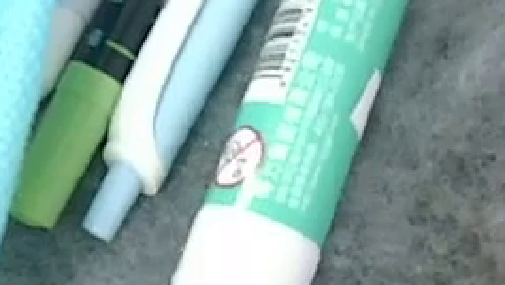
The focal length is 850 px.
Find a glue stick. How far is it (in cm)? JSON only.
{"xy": [302, 119], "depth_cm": 13.1}
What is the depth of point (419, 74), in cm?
14.9
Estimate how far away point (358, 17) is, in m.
0.134
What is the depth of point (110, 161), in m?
0.134
